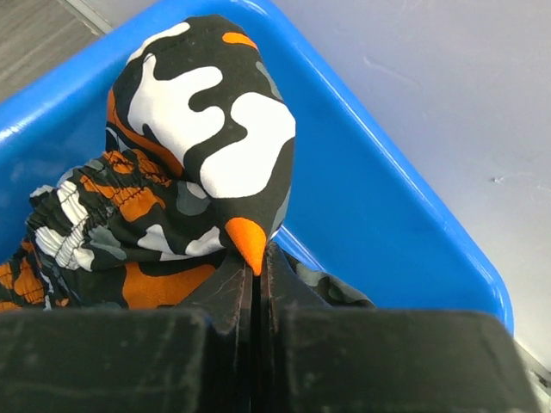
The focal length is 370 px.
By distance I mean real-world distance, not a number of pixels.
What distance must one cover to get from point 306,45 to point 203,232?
0.140 m

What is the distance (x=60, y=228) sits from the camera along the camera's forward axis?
0.154 m

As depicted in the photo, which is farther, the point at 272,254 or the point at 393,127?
the point at 393,127

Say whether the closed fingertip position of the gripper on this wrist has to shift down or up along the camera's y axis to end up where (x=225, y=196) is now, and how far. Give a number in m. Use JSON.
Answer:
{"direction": "up", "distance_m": 0.020}

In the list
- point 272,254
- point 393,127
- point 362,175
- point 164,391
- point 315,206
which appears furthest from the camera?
point 315,206

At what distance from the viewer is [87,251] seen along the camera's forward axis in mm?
151

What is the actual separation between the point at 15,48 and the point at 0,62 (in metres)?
0.015

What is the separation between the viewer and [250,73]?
13.1cm

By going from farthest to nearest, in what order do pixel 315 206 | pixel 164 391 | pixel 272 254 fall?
pixel 315 206
pixel 272 254
pixel 164 391

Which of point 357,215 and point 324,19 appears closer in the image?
point 324,19

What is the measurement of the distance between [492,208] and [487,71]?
129 mm

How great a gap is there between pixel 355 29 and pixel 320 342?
236mm

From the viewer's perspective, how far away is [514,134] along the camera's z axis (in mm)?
244

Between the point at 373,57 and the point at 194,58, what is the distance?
14.8 centimetres

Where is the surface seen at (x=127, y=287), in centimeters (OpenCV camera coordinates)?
(-6.1, 3.4, 15.1)

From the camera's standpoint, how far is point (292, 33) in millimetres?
216

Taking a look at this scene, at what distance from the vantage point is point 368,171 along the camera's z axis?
25.2 centimetres

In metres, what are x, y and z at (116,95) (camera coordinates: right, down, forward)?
(-0.061, -0.043, 0.141)

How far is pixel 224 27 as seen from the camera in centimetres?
13.9

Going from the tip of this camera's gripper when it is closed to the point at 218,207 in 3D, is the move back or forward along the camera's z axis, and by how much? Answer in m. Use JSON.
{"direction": "back", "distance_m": 0.030}

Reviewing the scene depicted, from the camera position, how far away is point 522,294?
14.91 inches

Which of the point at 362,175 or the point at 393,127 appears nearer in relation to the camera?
the point at 362,175

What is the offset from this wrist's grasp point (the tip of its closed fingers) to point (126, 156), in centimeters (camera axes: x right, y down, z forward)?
(-5.5, -3.8, 0.5)

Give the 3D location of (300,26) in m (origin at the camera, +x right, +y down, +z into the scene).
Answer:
(0.016, -0.119, 0.246)

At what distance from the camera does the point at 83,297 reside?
0.502 feet

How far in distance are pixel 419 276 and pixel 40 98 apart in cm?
27.6

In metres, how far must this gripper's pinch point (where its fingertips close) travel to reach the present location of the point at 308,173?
0.143
